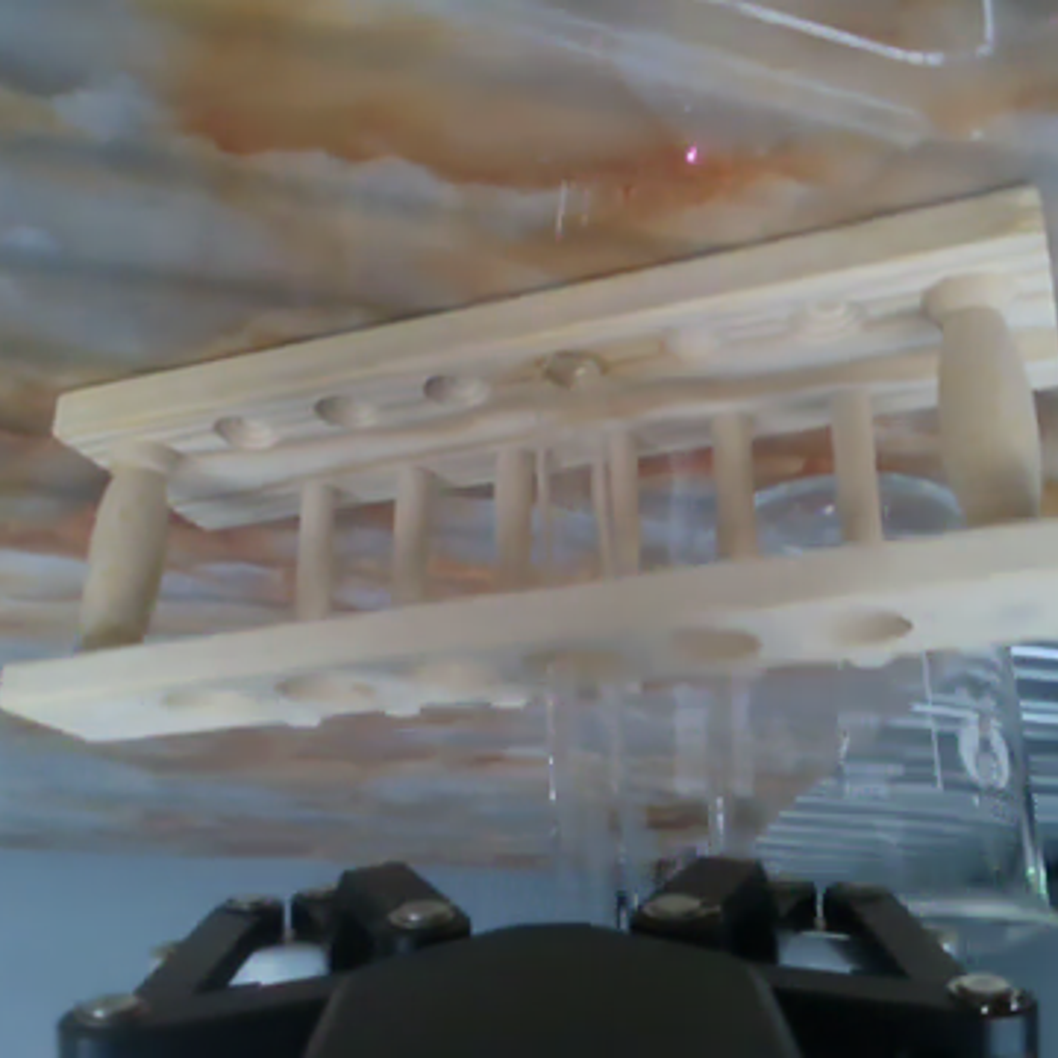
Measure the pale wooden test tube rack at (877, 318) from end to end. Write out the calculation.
Real size ≈ 21.8 cm
Edges: (92, 553), (1033, 413)
Apparent size = √((1033 - 92)² + (553 - 413)²) = 951 px
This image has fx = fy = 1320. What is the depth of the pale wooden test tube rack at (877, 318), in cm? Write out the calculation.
Distance = focal length × real size / apparent size = 1320 × 21.8 / 951 = 30.3 cm
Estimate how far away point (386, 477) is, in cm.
35.4
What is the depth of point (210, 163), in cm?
25.5
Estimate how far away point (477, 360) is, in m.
0.298
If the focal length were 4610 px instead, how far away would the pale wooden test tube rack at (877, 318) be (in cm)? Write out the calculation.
Distance = focal length × real size / apparent size = 4610 × 21.8 / 951 = 105.7 cm
